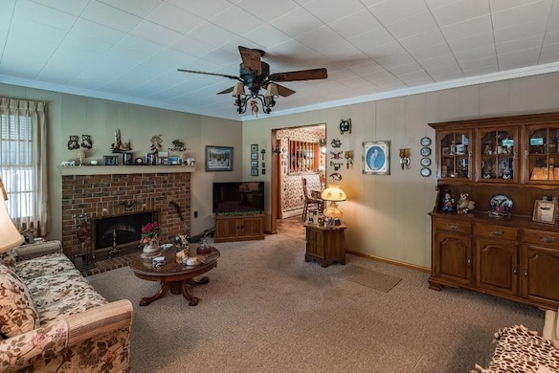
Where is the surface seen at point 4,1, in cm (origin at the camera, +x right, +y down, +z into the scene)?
(-199, -134, 205)

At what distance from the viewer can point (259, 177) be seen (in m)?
6.46

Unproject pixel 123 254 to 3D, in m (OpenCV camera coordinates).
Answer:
(-2.64, 1.16, 4.79)

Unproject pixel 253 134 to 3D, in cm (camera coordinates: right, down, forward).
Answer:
(-61, -123, 656)

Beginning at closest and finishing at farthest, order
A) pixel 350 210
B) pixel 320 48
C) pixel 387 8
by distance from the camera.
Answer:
pixel 387 8 < pixel 320 48 < pixel 350 210

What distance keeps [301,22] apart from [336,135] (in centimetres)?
290

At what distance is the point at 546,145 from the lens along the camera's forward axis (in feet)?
9.55

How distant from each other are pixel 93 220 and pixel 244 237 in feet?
8.67

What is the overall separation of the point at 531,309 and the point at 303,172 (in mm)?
6503

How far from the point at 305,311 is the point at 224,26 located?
2.85 metres

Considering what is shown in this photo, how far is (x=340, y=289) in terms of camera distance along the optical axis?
11.5ft

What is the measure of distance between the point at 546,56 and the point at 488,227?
1.88 metres

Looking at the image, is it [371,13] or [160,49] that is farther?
[160,49]

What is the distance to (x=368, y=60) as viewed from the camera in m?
3.04

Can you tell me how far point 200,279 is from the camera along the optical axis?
3.73m

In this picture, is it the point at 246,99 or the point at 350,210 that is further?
the point at 350,210

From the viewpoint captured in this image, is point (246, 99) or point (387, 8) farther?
point (246, 99)

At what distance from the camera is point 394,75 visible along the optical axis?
3493 millimetres

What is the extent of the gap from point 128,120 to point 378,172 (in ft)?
14.2

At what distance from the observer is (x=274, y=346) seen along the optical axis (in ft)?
7.88

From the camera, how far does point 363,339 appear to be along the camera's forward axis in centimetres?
249

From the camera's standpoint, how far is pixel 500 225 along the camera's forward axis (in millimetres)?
2980

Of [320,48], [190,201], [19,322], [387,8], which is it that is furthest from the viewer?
[190,201]
